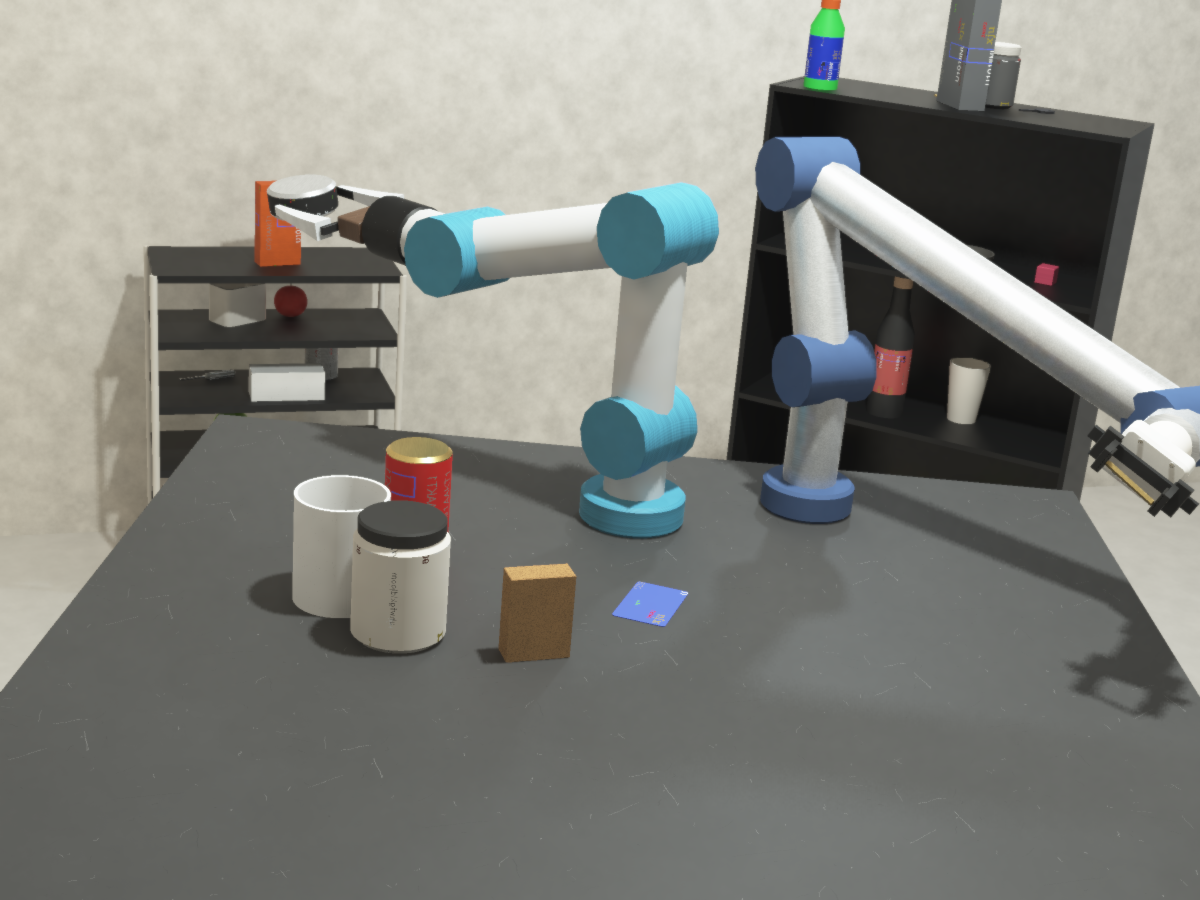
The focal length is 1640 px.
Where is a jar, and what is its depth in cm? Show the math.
Pixel: (400, 576)
Edge pixels: (397, 653), (403, 501)
Apparent size = √((403 − 397)² + (653 − 501)²) = 152 px
Physical size ≈ 13.7 cm
Depth = focal length × physical size ÷ apparent size = 1640 × 13.7 ÷ 152 = 147.8 cm
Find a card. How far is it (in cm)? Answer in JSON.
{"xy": [650, 604], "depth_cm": 162.4}
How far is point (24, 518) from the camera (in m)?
3.797
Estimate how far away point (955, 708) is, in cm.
147.7
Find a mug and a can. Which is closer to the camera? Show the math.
Mug: at (328, 540), depth ≈ 151.6 cm
Can: at (304, 194), depth ≈ 200.0 cm
Comparison: 151.6 < 200.0
Closer: mug
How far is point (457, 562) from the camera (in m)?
1.682
